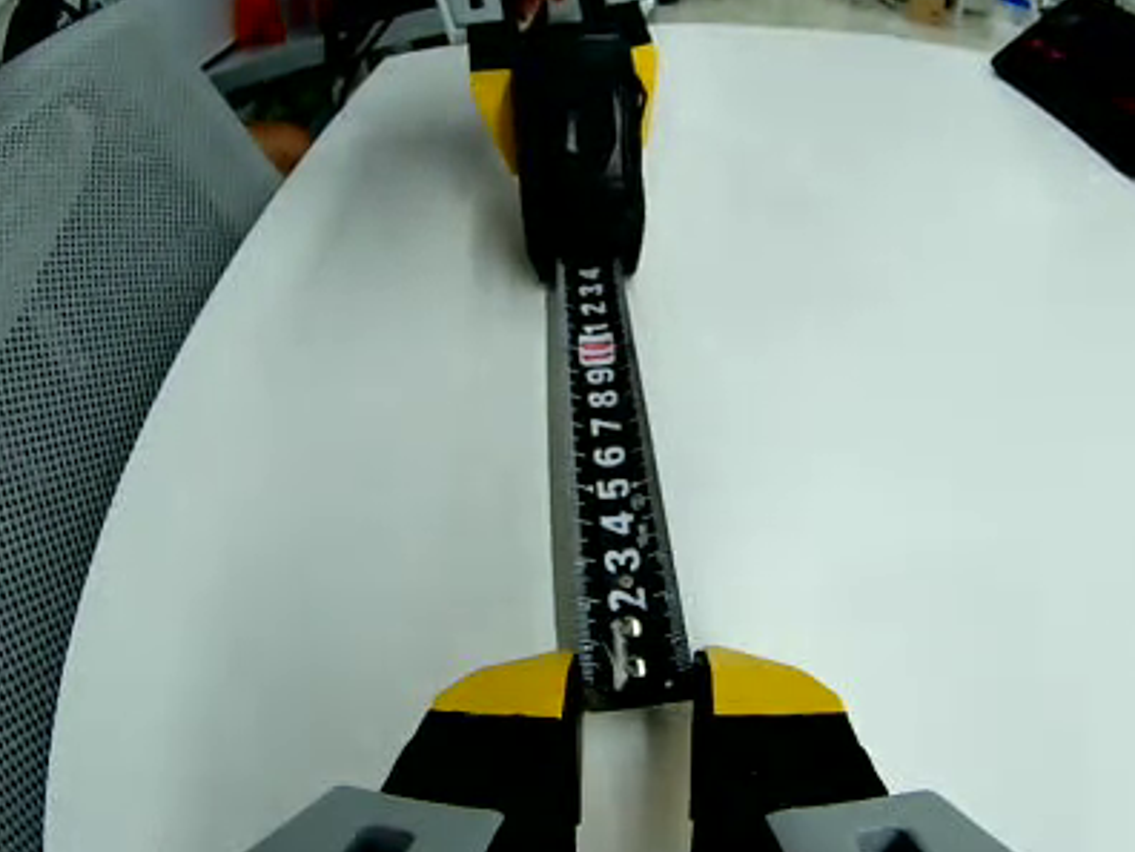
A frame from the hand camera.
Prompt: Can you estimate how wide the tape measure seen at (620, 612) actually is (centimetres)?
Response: I'd put it at 2.5 centimetres.

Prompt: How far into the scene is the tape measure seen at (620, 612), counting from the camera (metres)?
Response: That's 0.121 metres.

